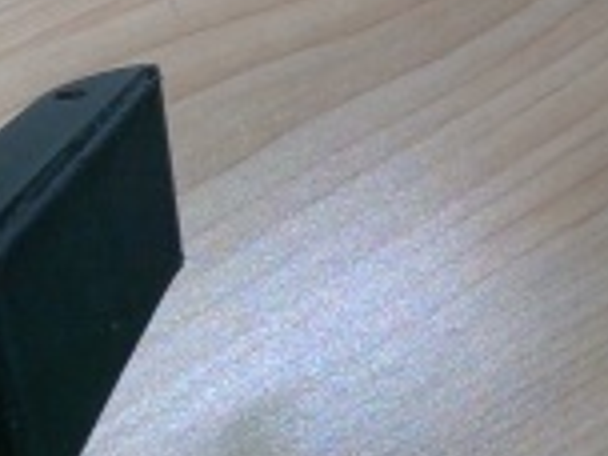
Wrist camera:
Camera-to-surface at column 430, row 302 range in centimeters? ~15.1cm
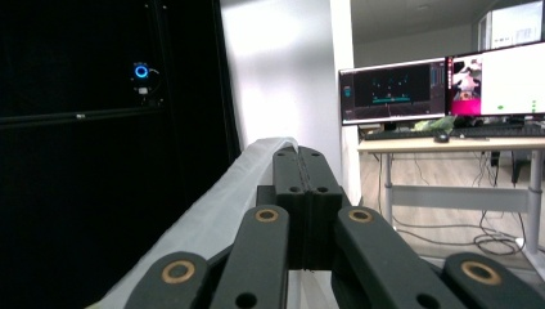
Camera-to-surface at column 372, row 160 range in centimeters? ~383.4cm
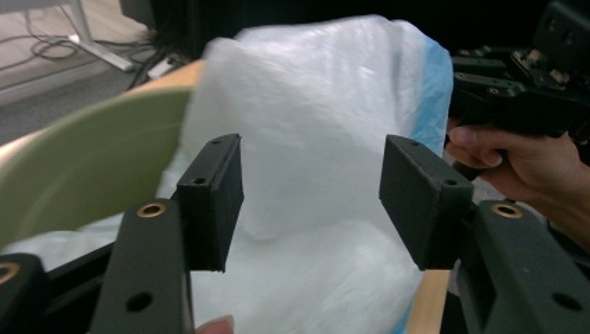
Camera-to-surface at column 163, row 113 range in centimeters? ~23.8cm
